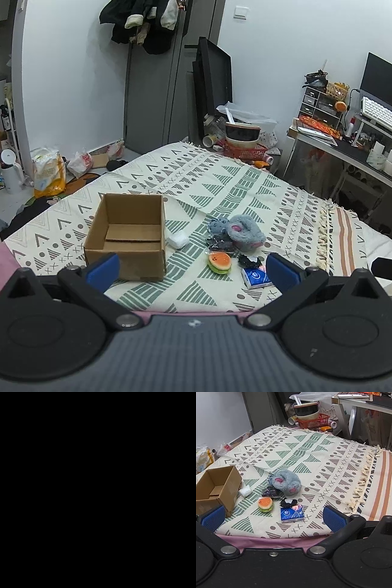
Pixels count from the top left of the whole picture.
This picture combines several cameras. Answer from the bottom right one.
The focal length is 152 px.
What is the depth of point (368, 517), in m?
0.374
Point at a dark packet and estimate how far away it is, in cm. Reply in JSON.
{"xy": [270, 492], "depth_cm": 52.7}
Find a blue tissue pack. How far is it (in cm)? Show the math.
Position in the image: (292, 513)
Endpoints: (280, 515), (303, 511)
Span in the image = √((303 − 280)² + (515 − 511)²) = 23 px
True span ≈ 7.2 cm
Depth = focal length × true span / span in the image = 152 × 7.2 / 23 = 47.6 cm
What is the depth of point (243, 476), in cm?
70.3
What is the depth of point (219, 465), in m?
0.819
